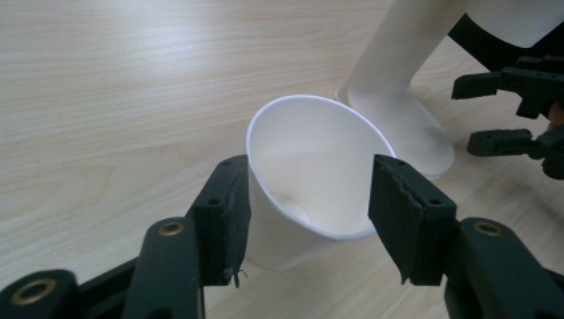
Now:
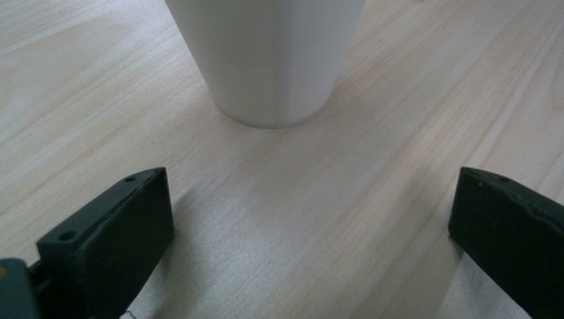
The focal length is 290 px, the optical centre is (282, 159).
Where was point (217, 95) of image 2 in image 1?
hidden
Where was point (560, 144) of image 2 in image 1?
out of view
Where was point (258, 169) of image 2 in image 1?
[250, 295]
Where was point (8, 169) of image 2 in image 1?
[96, 245]
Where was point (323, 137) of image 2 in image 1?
[293, 285]
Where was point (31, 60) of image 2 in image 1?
[126, 163]
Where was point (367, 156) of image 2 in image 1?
[315, 306]
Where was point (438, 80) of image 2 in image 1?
[369, 265]
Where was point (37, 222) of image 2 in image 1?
hidden
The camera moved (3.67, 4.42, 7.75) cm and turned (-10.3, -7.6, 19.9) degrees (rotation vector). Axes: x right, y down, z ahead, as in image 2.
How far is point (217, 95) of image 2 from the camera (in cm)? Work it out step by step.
In image 1: hidden, so can't triangulate
Depth by eye ≈ 10.7 cm
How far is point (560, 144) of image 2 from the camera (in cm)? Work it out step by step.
In image 1: out of view, so can't triangulate
Depth by eye ≈ 11.1 cm
